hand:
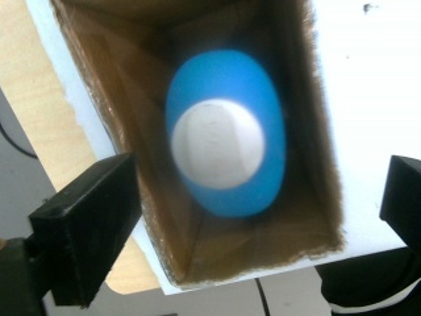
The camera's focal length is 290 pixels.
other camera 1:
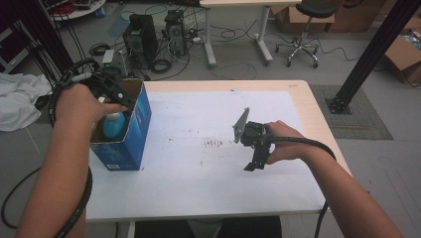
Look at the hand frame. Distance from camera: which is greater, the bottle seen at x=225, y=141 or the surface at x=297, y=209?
surface at x=297, y=209

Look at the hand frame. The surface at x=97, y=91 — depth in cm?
13.2

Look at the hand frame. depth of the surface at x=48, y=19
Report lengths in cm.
29.6

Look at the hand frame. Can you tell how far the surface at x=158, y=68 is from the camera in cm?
21.6

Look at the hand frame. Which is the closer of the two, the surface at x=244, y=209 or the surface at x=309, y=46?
surface at x=309, y=46

